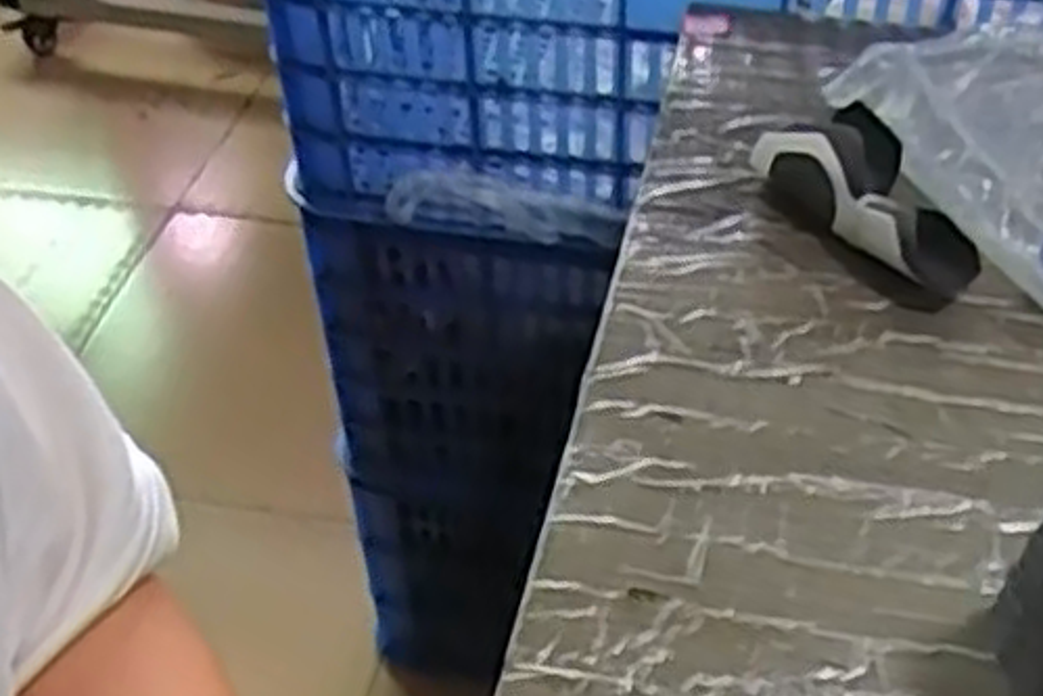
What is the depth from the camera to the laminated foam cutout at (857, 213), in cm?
63.5
